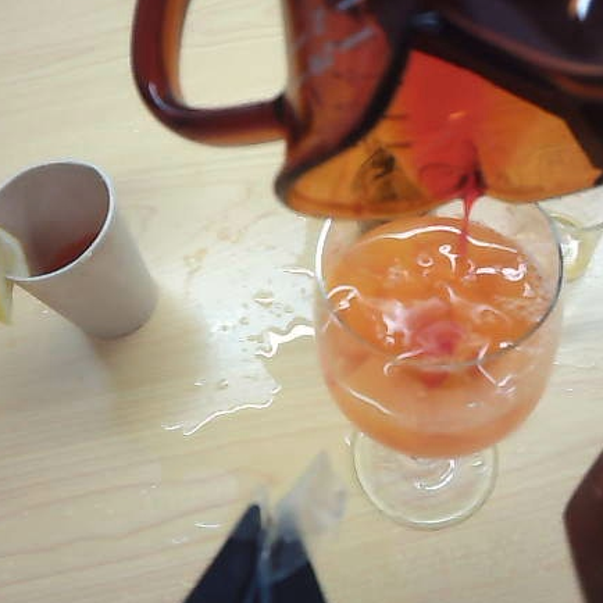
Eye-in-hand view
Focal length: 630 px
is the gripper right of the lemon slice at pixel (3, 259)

Yep

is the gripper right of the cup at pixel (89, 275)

Yep

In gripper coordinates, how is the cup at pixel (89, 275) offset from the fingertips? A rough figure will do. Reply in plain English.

Go 5 in to the left, 3 in down and 9 in forward.

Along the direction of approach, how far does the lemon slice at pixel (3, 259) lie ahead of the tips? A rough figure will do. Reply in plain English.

About 8 in along the axis.

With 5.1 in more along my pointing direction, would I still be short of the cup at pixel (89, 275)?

Yep

